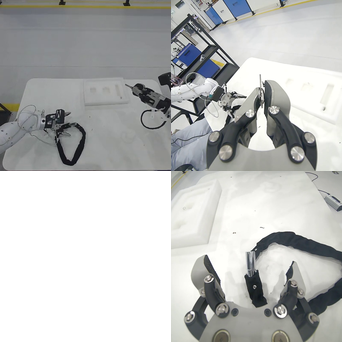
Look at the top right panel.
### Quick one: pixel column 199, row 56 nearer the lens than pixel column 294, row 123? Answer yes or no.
no

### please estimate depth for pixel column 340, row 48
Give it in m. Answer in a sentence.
The estimated depth of pixel column 340, row 48 from the camera is 1.04 m.

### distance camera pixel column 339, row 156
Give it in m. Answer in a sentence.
The photo places pixel column 339, row 156 at a depth of 0.26 m.

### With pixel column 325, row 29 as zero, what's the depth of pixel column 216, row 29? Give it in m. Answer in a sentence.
Along the optical axis, pixel column 216, row 29 is offset behind pixel column 325, row 29 by 3.70 m.

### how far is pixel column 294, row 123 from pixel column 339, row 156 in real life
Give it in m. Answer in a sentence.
The distance from pixel column 339, row 156 to pixel column 294, row 123 is 0.18 m.

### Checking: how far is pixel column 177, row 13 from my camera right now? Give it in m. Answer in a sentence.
Pixel column 177, row 13 appears at a camera distance of 4.59 m.

